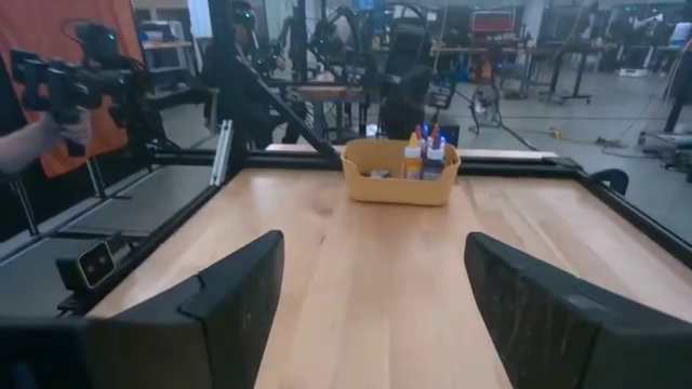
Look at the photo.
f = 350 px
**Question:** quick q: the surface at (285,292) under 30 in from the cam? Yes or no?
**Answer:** Yes.

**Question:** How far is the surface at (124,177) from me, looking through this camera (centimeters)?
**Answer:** 297.8 cm.

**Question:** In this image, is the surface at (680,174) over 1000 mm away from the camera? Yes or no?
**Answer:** Yes.

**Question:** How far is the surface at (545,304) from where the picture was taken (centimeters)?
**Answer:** 7.0 cm.

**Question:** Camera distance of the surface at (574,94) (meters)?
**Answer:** 4.927 m.

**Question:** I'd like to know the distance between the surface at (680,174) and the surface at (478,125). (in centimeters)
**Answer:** 193.2 cm.

